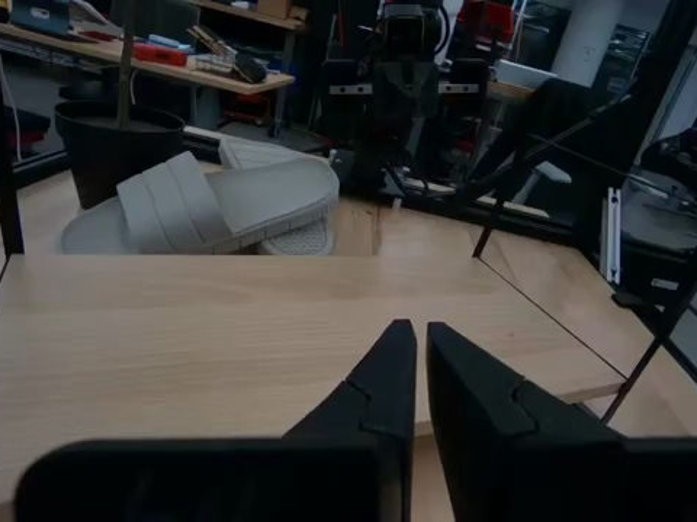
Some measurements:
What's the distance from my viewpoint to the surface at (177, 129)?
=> Estimated at 50.3 centimeters.
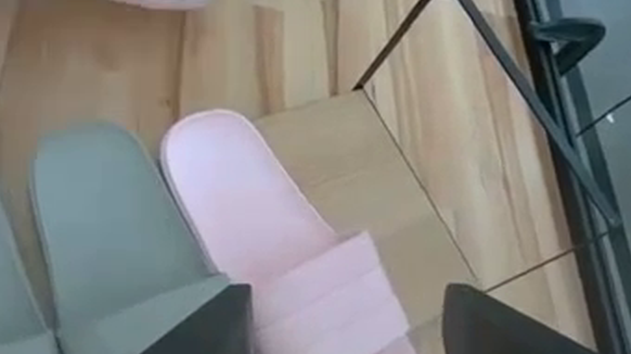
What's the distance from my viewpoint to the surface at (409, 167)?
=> Estimated at 50.8 centimeters.
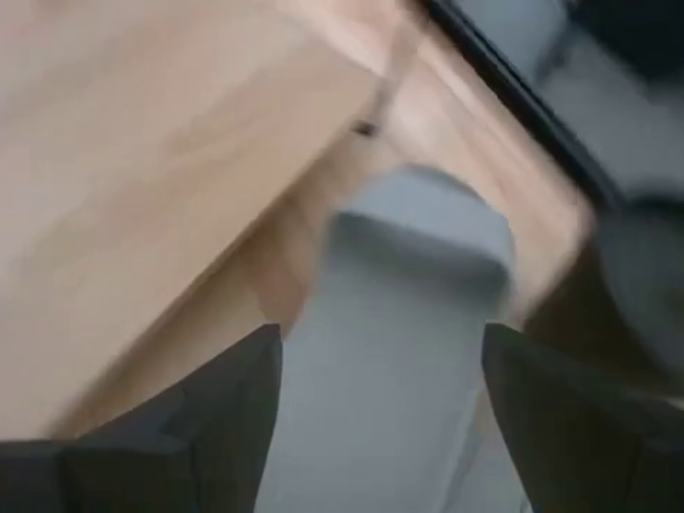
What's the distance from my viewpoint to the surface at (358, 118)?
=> Estimated at 30.5 centimeters.
